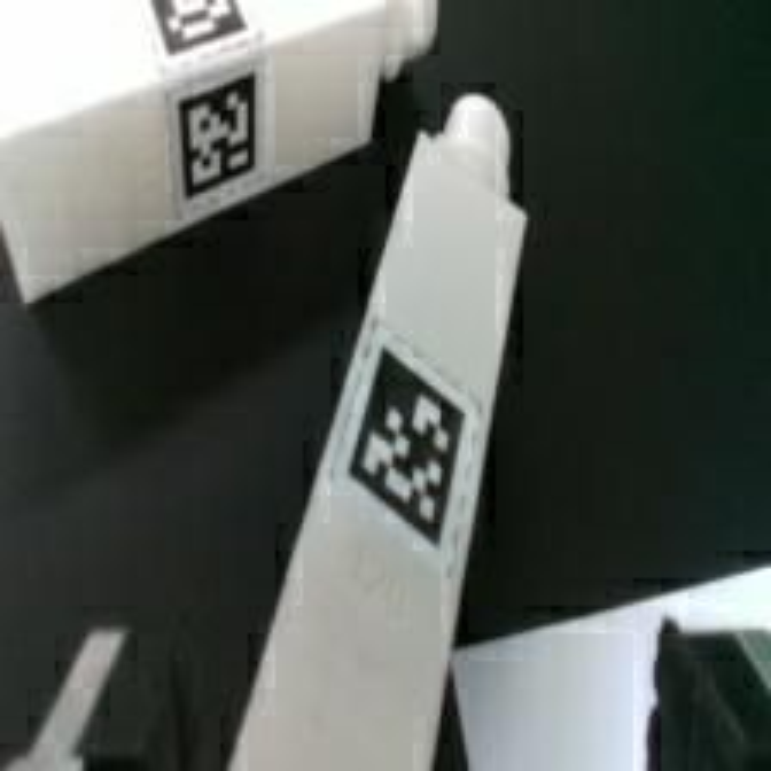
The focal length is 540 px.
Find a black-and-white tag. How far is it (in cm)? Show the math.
Pixel: (218, 139)
Edges: (172, 144), (261, 138)
Size in pixels = sqrt((261 - 172)^2 + (144 - 138)^2) = 89 px
Actual size ≈ 2.4 cm
Depth = focal length * actual size / size in pixels = 540 * 2.4 / 89 = 14.6 cm
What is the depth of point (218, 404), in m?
0.139
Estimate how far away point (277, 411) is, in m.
0.142
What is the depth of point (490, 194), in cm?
14.1
